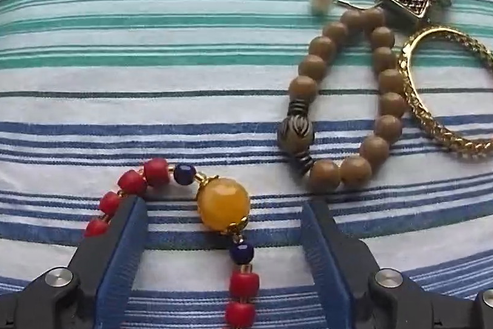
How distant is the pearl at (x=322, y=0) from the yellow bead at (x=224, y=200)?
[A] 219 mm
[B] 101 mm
[B]
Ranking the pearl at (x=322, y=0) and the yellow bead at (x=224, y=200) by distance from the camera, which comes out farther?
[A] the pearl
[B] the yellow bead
[A]
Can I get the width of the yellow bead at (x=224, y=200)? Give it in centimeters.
1.7 cm
